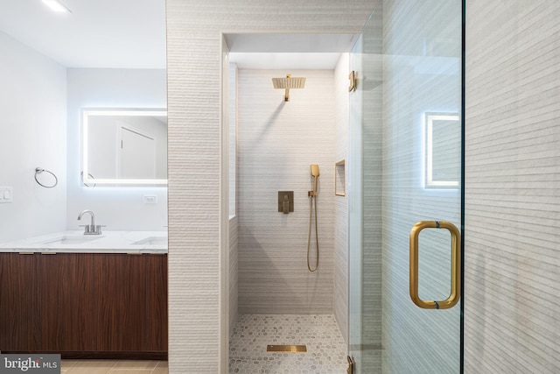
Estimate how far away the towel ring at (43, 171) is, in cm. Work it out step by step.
Opposite edges: (33, 177), (58, 177)
Actual size ≈ 20.1 cm
Size in pixels = 58 - 33 = 25 px
Focal length ≈ 320 px
Distance = focal length × actual size / size in pixels = 320 × 20.1 / 25 = 257.3 cm
